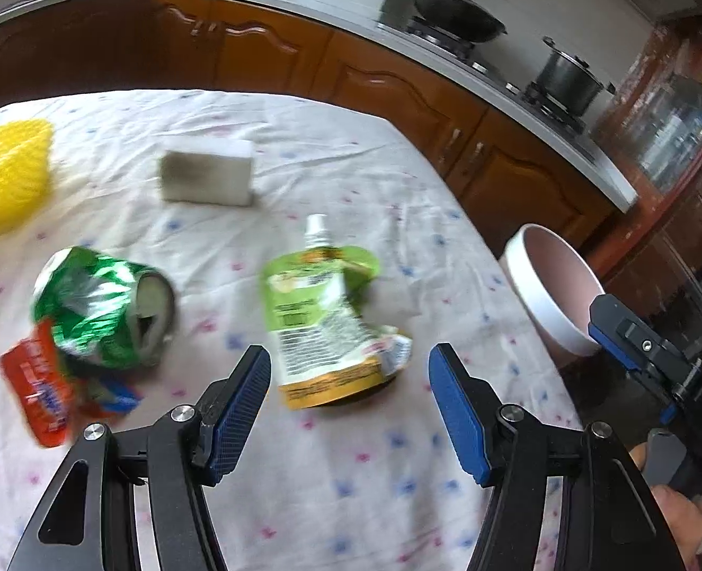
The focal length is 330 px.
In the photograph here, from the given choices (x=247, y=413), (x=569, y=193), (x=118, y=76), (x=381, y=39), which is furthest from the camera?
(x=118, y=76)

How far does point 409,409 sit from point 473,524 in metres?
0.10

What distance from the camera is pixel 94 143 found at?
0.23 metres

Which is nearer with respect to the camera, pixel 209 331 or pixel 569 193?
pixel 209 331

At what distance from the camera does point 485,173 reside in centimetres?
77.0

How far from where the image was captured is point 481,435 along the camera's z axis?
72mm

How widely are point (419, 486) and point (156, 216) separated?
26.6 cm

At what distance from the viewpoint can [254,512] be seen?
134 mm

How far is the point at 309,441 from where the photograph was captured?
0.555 feet

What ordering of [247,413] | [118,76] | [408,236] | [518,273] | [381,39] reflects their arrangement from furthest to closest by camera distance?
[118,76], [381,39], [518,273], [408,236], [247,413]

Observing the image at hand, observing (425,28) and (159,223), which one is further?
(425,28)

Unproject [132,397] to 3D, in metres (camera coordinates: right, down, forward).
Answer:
(-0.119, 0.063, 0.142)

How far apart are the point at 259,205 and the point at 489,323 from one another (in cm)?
23.0

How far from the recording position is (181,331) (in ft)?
0.58

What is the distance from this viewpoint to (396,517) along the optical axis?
15.5cm

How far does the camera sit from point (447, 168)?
80.5 cm

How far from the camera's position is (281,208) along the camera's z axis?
272 mm

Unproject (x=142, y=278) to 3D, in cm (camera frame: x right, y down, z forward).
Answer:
(-10.4, -0.2, 14.0)

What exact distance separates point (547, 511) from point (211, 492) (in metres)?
0.24

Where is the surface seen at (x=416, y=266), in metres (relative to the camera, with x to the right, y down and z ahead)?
(0.058, -0.017, 0.289)

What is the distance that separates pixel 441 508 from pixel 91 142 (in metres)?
0.43

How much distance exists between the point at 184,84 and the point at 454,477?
50.61 inches

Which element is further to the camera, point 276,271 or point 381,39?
point 381,39
